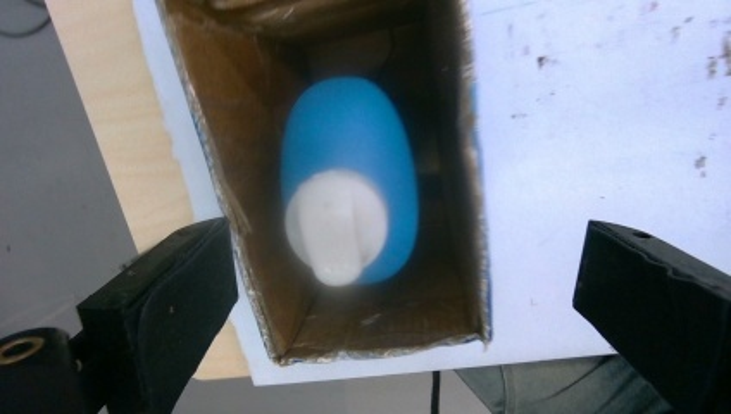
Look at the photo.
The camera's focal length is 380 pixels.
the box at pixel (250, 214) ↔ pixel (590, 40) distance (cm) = 26.5
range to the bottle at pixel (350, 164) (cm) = 12.8
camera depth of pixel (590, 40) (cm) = 26.7
